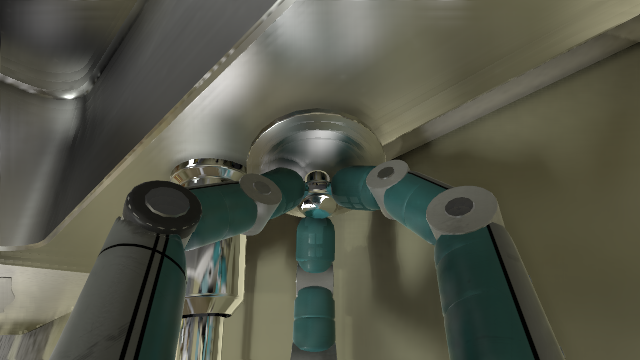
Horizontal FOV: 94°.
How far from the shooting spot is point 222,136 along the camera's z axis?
15.8 cm

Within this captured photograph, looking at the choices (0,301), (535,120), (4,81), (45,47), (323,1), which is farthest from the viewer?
(0,301)

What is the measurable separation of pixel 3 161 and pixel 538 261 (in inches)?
17.19

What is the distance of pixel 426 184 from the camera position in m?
0.09

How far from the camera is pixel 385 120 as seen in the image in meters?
0.16

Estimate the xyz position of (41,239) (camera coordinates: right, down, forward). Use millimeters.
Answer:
(-247, 53, 264)

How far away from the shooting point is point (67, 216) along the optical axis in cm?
22.7

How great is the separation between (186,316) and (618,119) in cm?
22.9

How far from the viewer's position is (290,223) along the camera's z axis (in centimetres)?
24.0

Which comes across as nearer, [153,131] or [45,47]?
[153,131]

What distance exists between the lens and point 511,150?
0.15 metres

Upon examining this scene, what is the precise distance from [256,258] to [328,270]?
136mm

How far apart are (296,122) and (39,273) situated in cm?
39.7

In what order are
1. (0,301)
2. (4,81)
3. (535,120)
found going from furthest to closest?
(0,301) > (4,81) > (535,120)

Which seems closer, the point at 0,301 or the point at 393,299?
the point at 393,299

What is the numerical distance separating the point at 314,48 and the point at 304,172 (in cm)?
5.3

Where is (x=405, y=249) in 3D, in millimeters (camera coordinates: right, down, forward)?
(49, 39, 169)

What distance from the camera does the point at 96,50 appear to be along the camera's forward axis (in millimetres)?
293

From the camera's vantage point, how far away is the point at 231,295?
15.0 cm

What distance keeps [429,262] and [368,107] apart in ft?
0.29

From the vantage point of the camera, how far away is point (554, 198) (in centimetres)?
13.2

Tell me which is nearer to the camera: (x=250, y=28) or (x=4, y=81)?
(x=250, y=28)

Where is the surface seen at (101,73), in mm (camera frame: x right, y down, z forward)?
(-228, -111, 310)
